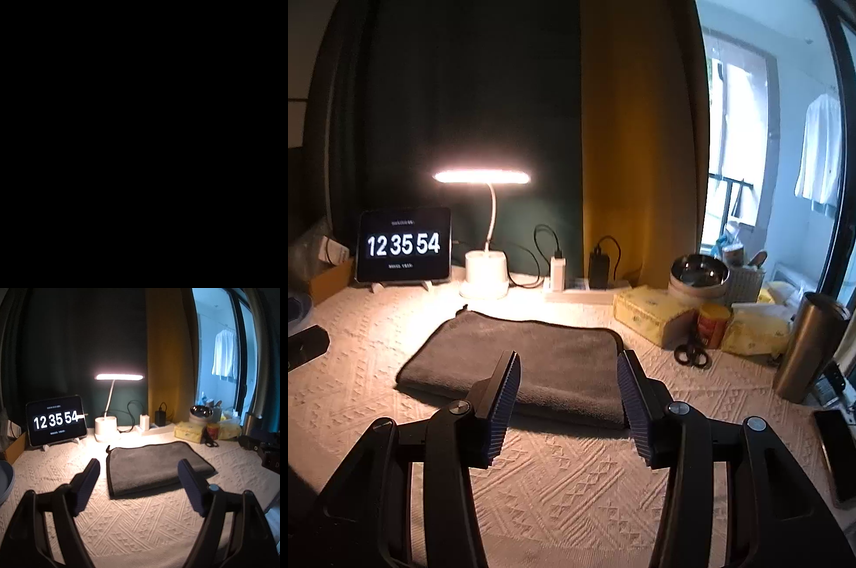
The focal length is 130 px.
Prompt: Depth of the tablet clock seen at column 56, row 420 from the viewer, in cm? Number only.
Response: 44.0

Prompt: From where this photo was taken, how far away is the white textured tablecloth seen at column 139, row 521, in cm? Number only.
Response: 20.9

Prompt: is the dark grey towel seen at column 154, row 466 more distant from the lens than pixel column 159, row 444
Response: no

